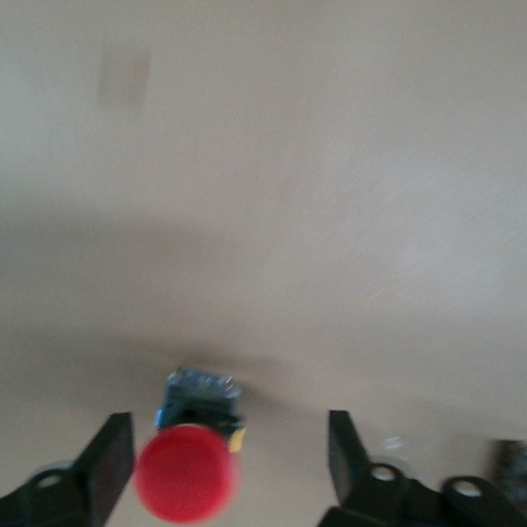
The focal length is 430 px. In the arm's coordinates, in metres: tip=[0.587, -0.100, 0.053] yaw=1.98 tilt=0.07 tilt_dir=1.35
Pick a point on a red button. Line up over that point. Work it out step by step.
Red button: at (186, 473)
Where the gripper would land: (231, 415)
Gap right in the picture ≈ -0.016 m
Gap up in the picture ≈ -0.008 m
Picture right, in the arm's axes = (cos(yaw), sin(yaw)) = (cos(1.98), sin(1.98)) = (-0.398, 0.917)
Picture up, in the arm's axes = (-sin(yaw), cos(yaw)) = (-0.917, -0.398)
Move = gap right * picture right + gap up * picture up = -0.016 * (-0.398, 0.917) + (-0.008) * (-0.917, -0.398) = (0.014, -0.011) m
New position = tip + move = (0.587, -0.100) + (0.014, -0.011) = (0.601, -0.111) m
Length of the move = sqrt(0.014^2 + (-0.011)^2) = 0.018 m
Already lined up (within 0.02 m)? 0.018 < 0.02, so yes
